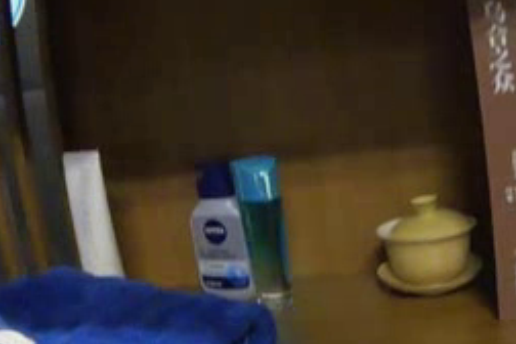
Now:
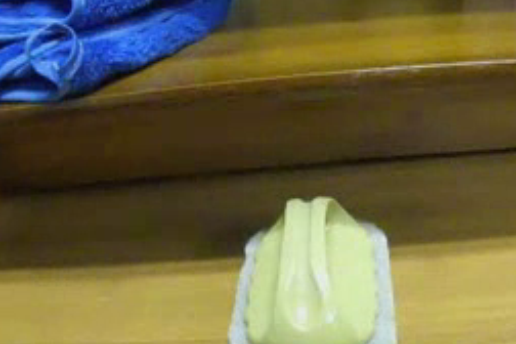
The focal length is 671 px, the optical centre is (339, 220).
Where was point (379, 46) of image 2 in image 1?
out of view
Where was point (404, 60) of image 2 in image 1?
out of view
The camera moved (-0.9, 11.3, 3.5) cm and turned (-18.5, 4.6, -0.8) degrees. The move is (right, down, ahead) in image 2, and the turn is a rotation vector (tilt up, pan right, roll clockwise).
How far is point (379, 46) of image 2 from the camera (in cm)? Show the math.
Same point in image 1: out of view, so can't triangulate
Depth ≈ 32.4 cm
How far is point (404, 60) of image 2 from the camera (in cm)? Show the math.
Same point in image 1: out of view, so can't triangulate
Depth ≈ 29.8 cm
